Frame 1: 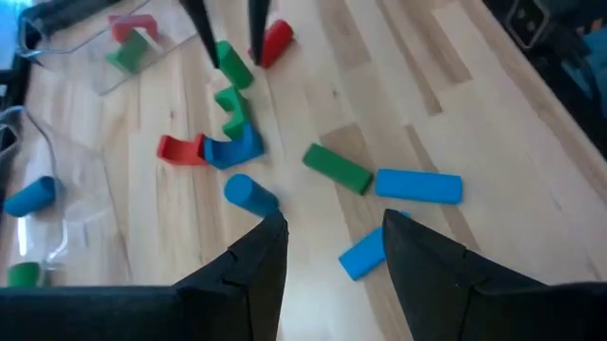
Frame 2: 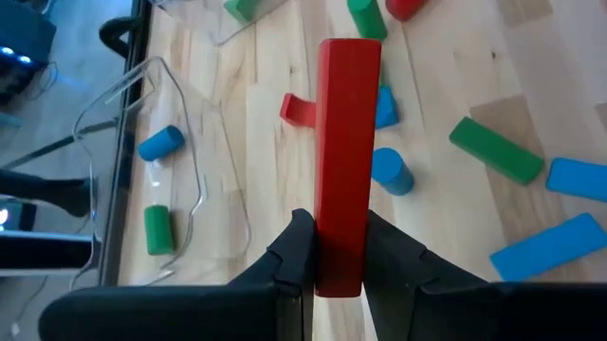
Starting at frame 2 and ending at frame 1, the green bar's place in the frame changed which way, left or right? Left.
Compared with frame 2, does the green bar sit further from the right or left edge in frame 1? Right.
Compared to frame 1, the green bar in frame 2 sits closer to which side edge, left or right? Right.
